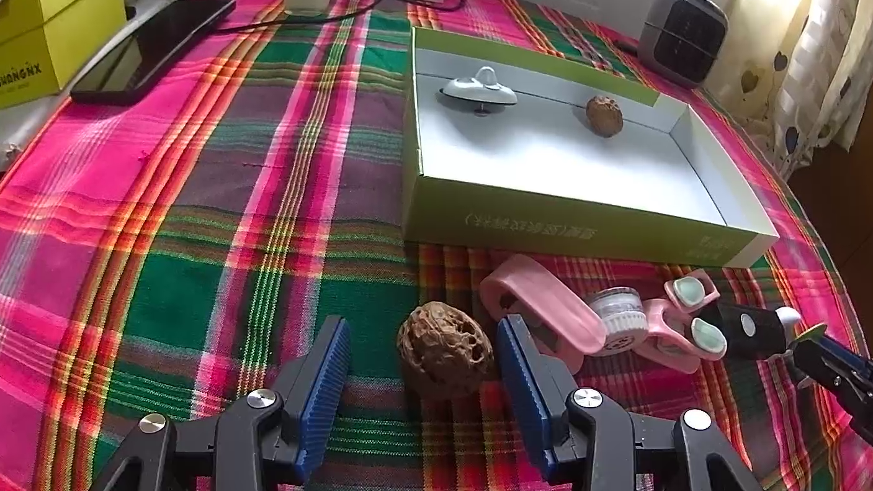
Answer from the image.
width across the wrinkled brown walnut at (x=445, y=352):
2.7 centimetres.
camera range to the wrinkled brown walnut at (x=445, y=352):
10.4 centimetres.
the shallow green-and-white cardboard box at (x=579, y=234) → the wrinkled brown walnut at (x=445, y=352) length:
8.4 centimetres.
